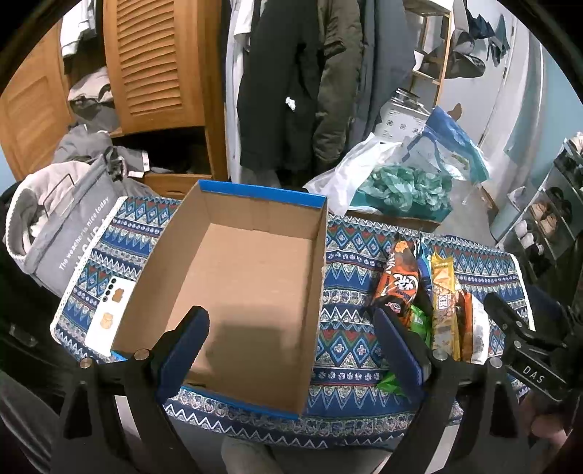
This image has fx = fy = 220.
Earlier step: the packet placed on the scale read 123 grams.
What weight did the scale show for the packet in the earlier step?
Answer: The scale showed 123 grams.
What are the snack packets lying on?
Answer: They are lying on a surface covered with a blue patterned cloth.
Depth check: is the orange packet at pixel 399,280 in front of the empty cardboard box at pixel 247,287 from the camera's point of view? Write 1 for yes and 0 for no.
Answer: 1
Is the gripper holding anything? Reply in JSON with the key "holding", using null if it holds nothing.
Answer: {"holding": null}
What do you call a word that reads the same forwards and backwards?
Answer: A word that reads the same both ways is called a palindrome.
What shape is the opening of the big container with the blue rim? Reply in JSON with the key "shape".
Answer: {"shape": "rectangular"}
